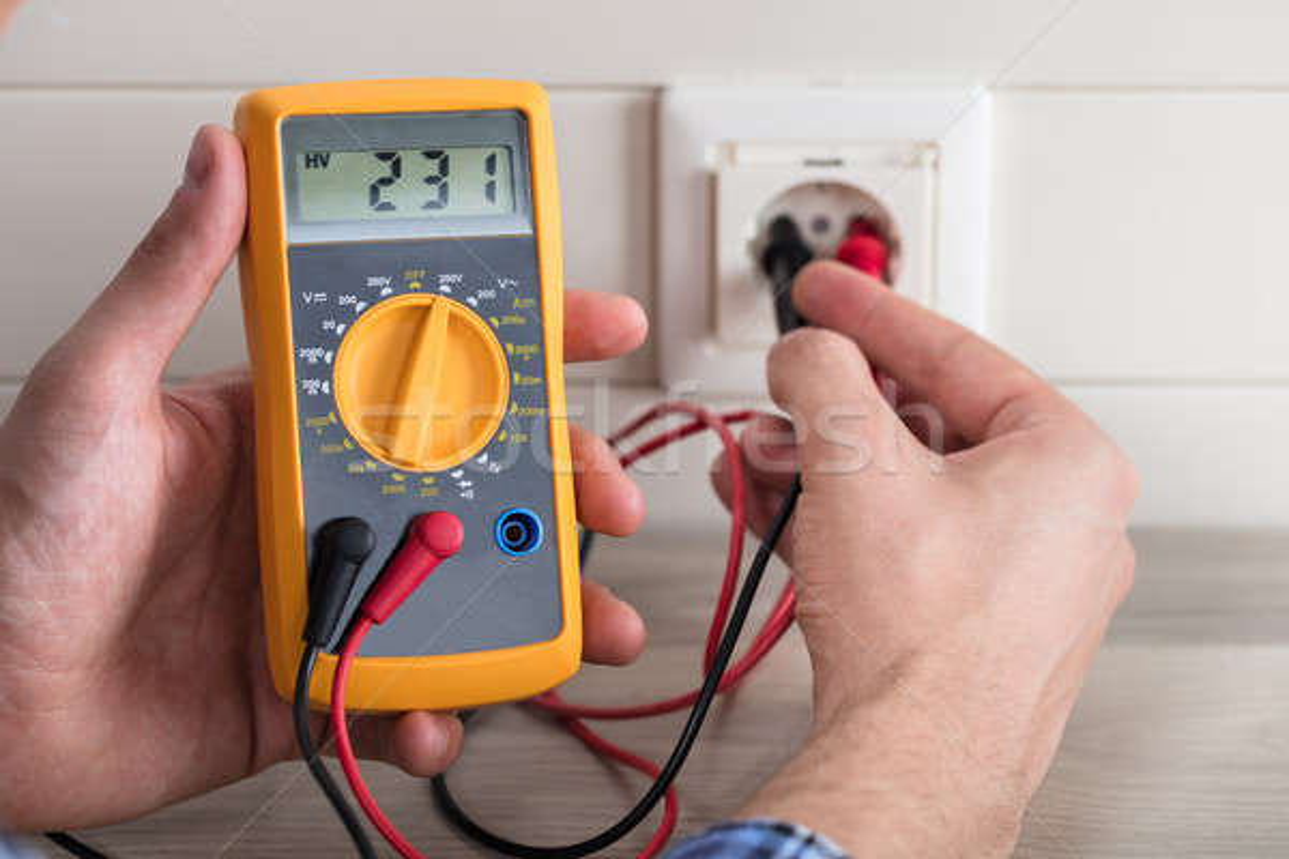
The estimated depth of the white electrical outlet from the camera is 44.6 cm.
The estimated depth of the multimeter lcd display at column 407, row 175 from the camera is 37.0 cm.
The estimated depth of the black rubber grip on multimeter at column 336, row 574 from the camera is 35.2 cm.
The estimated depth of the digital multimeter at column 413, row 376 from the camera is 36.5 cm.
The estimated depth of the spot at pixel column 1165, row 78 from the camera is 44.5 cm.
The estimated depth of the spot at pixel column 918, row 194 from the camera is 44.4 cm.
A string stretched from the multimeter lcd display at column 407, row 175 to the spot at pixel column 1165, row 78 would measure 20.4 cm.
